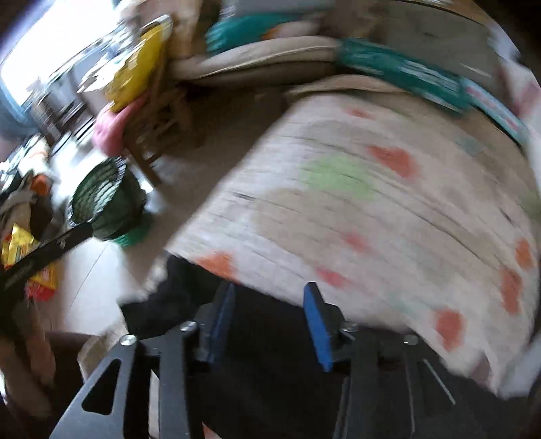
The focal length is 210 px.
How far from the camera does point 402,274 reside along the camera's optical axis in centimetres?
20.5

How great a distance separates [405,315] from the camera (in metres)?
0.186

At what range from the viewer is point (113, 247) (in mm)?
656

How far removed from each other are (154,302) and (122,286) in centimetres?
56.8

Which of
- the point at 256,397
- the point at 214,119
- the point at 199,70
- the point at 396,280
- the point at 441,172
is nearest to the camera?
the point at 256,397

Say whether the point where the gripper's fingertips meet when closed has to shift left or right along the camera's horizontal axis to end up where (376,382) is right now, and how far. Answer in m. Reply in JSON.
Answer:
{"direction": "right", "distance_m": 0.033}

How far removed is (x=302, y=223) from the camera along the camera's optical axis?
0.781 ft

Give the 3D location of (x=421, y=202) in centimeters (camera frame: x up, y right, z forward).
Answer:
(4.4, 21.6, 23.3)

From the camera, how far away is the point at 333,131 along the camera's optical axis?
29.8cm

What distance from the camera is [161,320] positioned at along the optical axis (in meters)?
0.181

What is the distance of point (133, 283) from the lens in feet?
1.938

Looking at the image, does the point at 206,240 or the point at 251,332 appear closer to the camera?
the point at 251,332

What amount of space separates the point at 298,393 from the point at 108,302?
29.17 inches

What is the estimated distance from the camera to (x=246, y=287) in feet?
0.708

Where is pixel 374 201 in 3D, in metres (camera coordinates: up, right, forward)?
(0.041, 0.138, 0.241)

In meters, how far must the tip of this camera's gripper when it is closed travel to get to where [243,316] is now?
0.090

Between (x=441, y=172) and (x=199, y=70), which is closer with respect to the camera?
(x=441, y=172)

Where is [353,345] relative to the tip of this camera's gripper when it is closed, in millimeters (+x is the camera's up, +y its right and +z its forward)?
(-5, 31, -65)

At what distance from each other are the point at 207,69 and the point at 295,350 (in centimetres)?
65.1

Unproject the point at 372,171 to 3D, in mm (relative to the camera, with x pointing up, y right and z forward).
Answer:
(88, 147, 259)

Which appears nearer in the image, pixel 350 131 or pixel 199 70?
pixel 350 131

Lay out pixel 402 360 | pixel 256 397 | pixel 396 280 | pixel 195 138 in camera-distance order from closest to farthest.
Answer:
1. pixel 402 360
2. pixel 256 397
3. pixel 396 280
4. pixel 195 138

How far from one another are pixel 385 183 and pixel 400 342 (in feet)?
0.804

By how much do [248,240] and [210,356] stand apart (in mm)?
180

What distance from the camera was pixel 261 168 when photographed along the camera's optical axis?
29.7 cm

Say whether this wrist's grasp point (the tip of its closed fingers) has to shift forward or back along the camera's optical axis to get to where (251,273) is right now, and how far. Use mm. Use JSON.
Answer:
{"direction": "forward", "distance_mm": 93}

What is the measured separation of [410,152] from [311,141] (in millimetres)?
173
